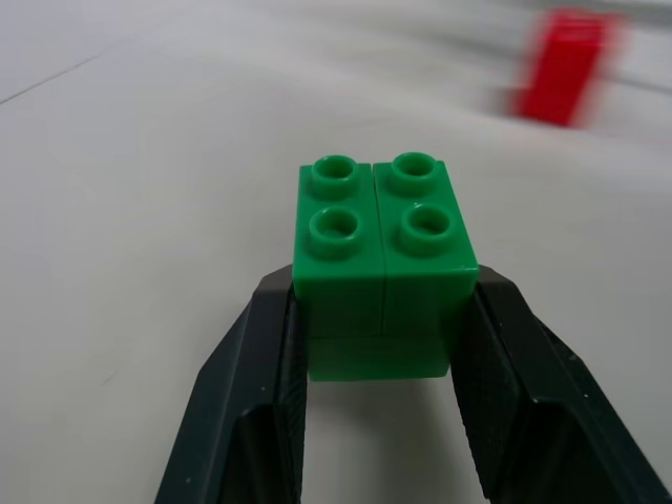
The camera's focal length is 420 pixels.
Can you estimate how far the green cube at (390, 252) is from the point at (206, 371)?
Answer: 37 millimetres
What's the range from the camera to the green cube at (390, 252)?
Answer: 76 millimetres
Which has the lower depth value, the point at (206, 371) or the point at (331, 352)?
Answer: the point at (206, 371)
